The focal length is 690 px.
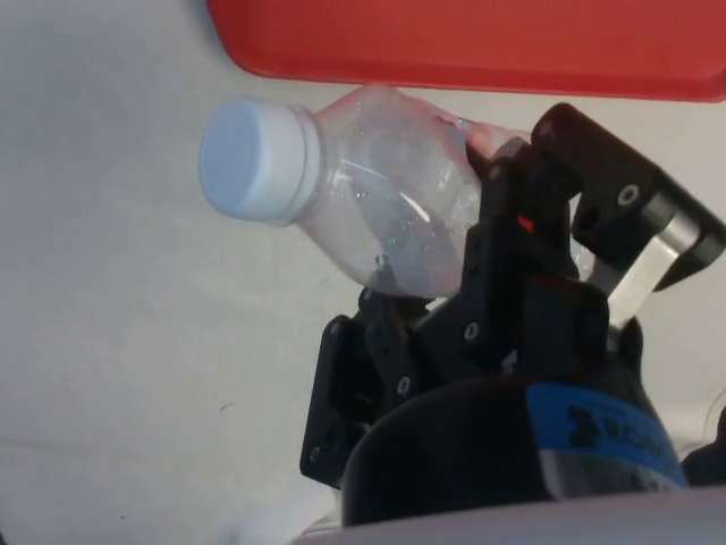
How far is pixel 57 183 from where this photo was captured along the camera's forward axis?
441mm

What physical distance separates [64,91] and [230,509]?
513mm

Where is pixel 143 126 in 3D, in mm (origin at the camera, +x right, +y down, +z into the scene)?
(-135, -97, 424)

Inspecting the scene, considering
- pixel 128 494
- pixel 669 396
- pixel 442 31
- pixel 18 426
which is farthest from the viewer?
pixel 669 396

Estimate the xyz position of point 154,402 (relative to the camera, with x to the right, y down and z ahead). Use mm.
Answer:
(-186, 104, 614)

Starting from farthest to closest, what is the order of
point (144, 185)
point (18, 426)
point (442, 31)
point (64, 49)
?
point (18, 426) > point (144, 185) > point (442, 31) > point (64, 49)

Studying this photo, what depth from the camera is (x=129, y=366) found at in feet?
1.884

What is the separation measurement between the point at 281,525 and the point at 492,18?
58.6 cm

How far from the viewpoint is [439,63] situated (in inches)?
16.84

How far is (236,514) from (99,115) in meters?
0.508

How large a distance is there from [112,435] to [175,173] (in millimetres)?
301

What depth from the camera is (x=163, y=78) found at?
15.92 inches

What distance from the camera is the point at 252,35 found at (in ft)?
1.287

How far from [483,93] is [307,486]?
1.586 feet

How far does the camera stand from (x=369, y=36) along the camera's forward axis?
1.336 feet

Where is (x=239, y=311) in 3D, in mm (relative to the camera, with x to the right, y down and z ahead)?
(-100, 21, 552)

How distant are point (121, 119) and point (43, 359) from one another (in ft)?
0.768

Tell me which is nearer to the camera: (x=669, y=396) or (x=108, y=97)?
(x=108, y=97)

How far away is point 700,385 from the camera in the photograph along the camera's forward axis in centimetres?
75.9

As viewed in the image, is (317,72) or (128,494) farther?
(128,494)

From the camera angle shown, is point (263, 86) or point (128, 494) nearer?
point (263, 86)

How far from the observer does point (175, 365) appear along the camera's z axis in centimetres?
58.3

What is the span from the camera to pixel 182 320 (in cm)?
54.7
